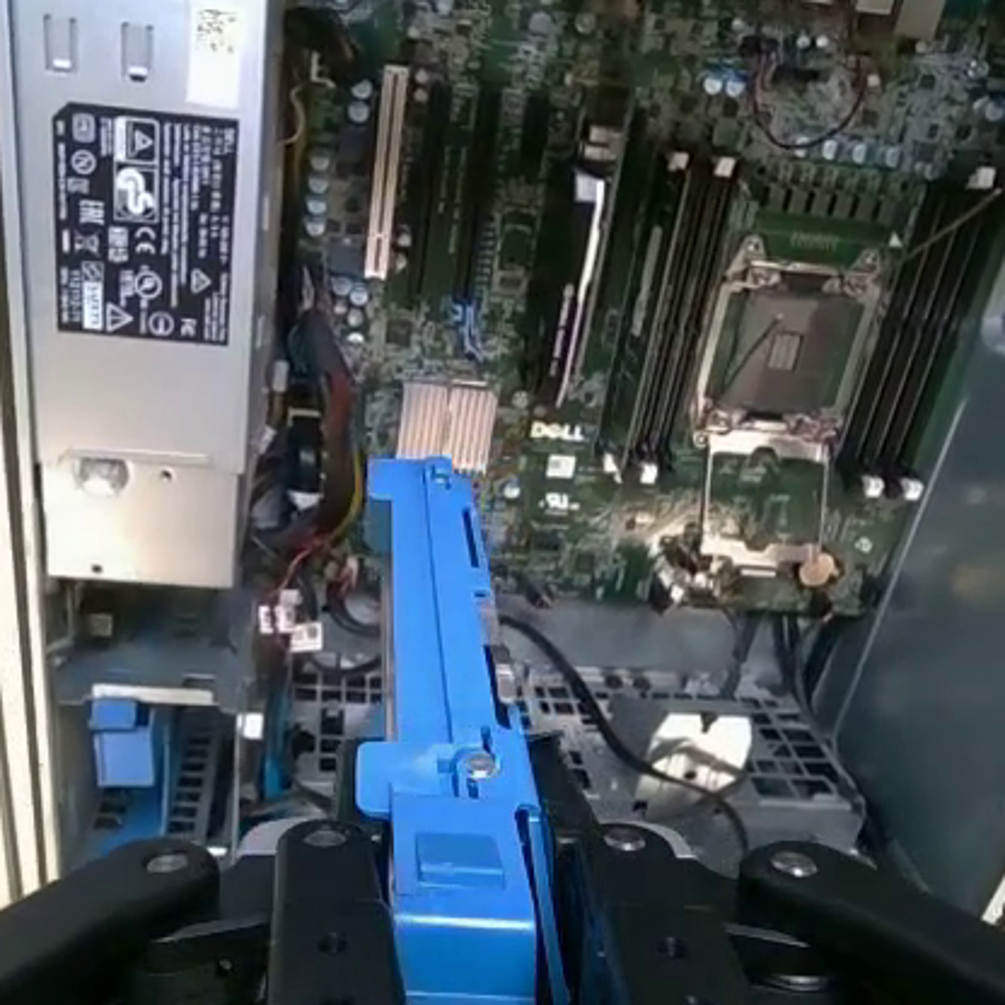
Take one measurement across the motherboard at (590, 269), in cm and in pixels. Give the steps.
Real span ≈ 32.0 cm
Edge pixels: (294, 251), (981, 293)
Span in the image = √((981 - 294)² + (293 - 251)²) = 688 px
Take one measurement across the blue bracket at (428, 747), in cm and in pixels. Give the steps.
Real span ≈ 2.8 cm
Edge pixels: (358, 763), (521, 728)
Span in the image = √((521 - 358)² + (763 - 728)²) = 167 px
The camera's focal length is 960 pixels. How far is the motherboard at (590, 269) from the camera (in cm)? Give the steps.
Distance from the camera = focal length · real span / span in the image = 960 · 32.0 / 688 = 44.7 cm
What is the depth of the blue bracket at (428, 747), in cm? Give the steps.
Distance from the camera = focal length · real span / span in the image = 960 · 2.8 / 167 = 16.1 cm
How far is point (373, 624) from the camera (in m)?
0.510
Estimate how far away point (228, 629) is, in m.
0.408
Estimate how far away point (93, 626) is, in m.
0.365
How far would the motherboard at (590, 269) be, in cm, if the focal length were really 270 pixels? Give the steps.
Distance from the camera = focal length · real span / span in the image = 270 · 32.0 / 688 = 12.6 cm
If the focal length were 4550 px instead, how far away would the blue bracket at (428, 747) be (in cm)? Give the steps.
Distance from the camera = focal length · real span / span in the image = 4550 · 2.8 / 167 = 76.3 cm
